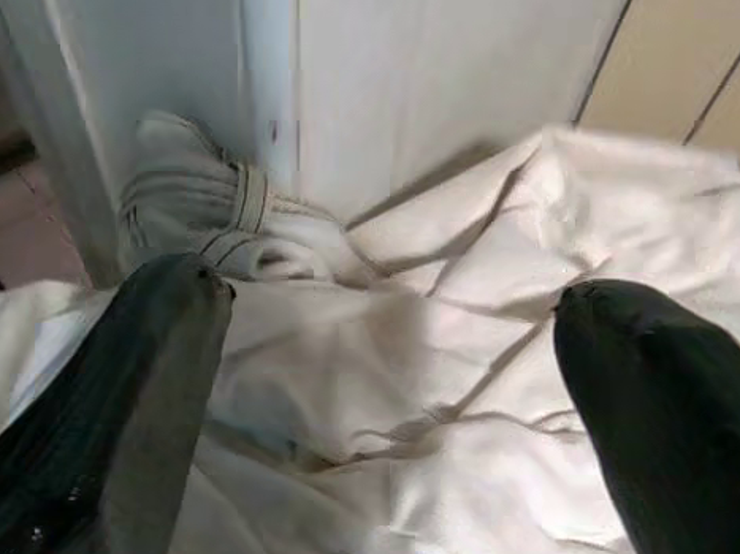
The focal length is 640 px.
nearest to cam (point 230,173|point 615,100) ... Point 230,173.
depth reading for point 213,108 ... 19.6 centimetres.
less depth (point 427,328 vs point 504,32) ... Point 427,328.
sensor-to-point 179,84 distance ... 20.3 centimetres.
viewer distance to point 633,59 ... 30.2 centimetres.
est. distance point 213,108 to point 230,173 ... 2.1 centimetres.
